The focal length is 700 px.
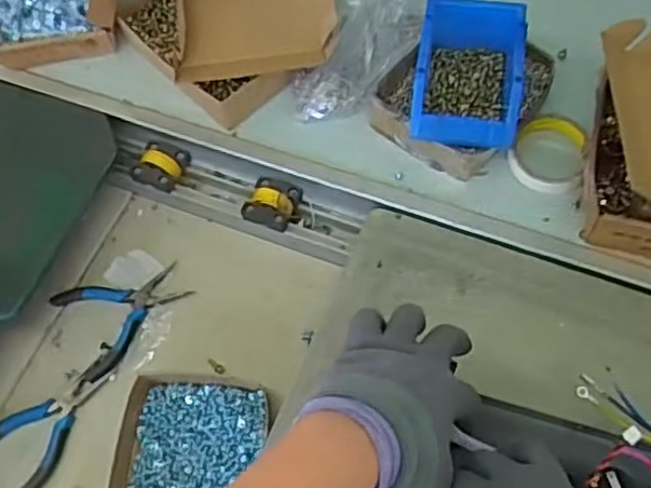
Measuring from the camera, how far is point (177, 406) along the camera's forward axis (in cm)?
73.0

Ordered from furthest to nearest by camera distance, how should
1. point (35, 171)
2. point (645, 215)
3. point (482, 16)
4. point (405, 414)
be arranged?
point (35, 171) > point (482, 16) > point (645, 215) > point (405, 414)

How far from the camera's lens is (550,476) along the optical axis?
435mm

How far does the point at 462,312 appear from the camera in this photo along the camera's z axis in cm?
70.3

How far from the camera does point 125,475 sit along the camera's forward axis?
27.10 inches

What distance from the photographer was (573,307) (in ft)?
2.230

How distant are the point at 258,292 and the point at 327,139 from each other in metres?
0.189

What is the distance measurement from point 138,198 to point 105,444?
0.296 m

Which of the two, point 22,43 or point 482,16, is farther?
point 22,43

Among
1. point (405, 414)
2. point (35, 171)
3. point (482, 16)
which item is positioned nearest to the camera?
point (405, 414)

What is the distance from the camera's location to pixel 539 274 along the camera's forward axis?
0.691 meters

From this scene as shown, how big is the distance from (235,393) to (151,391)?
90mm

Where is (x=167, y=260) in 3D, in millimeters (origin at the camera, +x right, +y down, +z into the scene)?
(-184, 20, 823)

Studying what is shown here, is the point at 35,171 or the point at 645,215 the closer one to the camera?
the point at 645,215

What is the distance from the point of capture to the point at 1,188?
79.8cm

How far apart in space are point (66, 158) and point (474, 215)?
465 mm

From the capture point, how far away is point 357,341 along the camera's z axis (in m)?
0.459

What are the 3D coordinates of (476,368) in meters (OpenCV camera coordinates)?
(0.149, 0.123, 0.695)

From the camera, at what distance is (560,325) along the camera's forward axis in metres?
0.683

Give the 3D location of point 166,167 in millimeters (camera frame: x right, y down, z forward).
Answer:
(-186, -89, 822)

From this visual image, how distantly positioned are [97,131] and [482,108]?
17.18 inches

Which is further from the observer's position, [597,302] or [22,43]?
[22,43]

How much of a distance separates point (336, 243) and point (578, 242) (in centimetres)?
25.5
